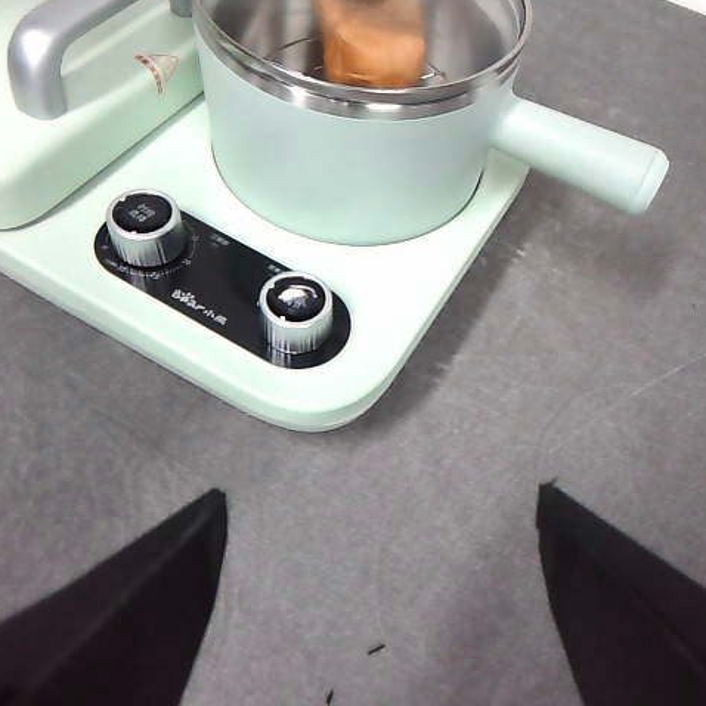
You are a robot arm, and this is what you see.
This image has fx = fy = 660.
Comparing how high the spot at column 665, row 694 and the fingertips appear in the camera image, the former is lower.
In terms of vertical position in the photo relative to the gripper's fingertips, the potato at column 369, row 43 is further up.
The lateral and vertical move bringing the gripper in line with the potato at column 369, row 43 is 6 mm to the left and 92 mm up.
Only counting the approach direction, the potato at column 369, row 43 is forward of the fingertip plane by 236 mm.
